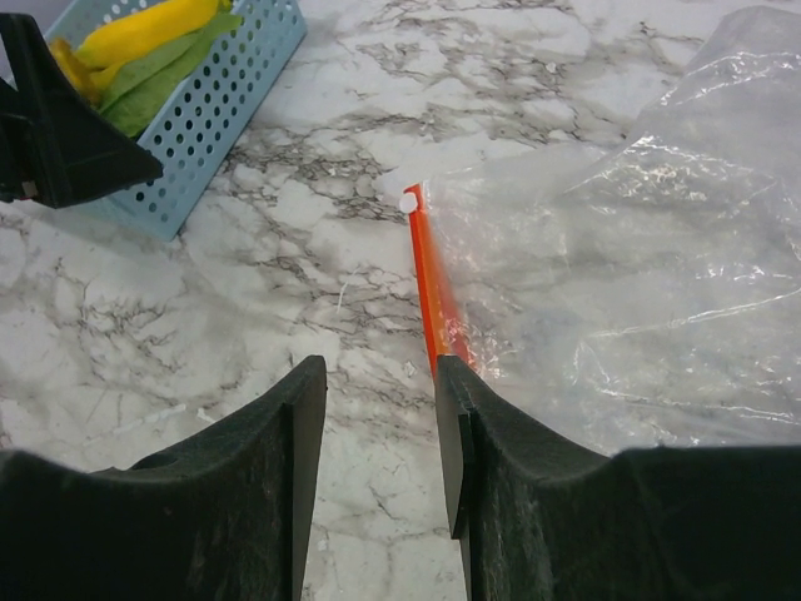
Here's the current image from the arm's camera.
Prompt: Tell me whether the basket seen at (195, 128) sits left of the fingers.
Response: yes

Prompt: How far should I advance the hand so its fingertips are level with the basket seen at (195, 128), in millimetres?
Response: Around 306 mm forward.

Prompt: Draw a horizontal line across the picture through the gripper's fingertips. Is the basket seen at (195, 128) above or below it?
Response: The basket seen at (195, 128) appears above the gripper's fingertips in the picture.

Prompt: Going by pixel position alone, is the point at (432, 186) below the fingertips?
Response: No.

